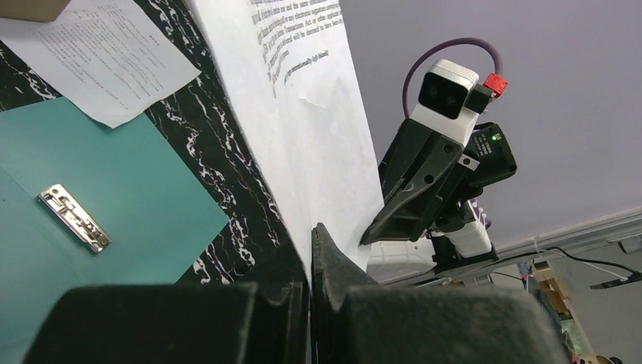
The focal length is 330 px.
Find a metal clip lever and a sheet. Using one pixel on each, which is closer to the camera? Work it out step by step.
Metal clip lever: at (54, 196), depth ≈ 40.4 cm
Sheet: at (101, 53), depth ≈ 54.9 cm
Depths: 40.4 < 54.9
Closer: metal clip lever
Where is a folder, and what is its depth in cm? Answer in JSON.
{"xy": [119, 168], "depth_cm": 49.1}
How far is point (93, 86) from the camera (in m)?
0.513
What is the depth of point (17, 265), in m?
0.353
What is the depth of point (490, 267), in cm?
78.3
